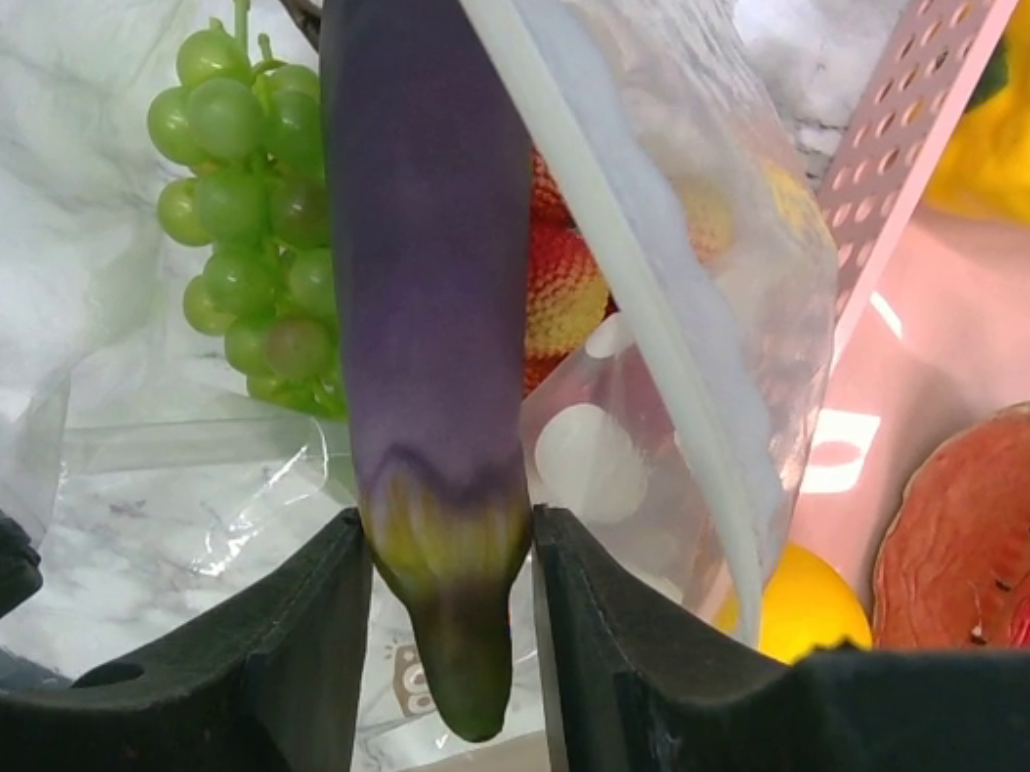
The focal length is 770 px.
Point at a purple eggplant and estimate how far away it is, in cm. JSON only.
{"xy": [427, 139], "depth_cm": 13.7}
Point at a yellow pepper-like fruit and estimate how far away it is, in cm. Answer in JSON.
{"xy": [1021, 163], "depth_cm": 21.5}
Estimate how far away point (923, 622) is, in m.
0.27
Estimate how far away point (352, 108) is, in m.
0.14
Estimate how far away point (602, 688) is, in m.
0.07
